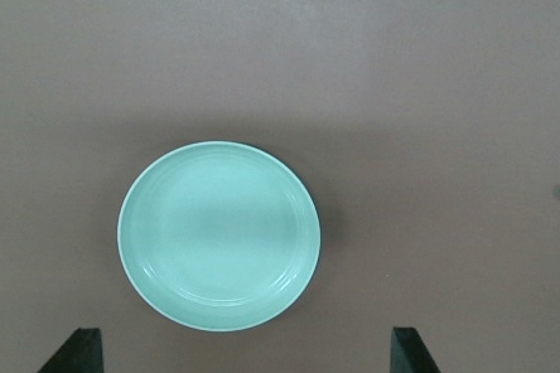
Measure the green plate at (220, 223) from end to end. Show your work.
Physical span ~ 19.7 cm
Edges: (149, 166), (288, 305)
Apparent span = sqrt((288 - 149)**2 + (305 - 166)**2) = 197 px
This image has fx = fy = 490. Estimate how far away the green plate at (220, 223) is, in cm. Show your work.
Depth = focal length * physical span / apparent span = 490 * 19.7 / 197 = 49.0 cm
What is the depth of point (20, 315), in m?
0.521
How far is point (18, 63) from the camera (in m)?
0.467
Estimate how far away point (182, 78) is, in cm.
47.3
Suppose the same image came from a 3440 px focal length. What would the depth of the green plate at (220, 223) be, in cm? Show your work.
Depth = focal length * physical span / apparent span = 3440 * 19.7 / 197 = 344.0 cm
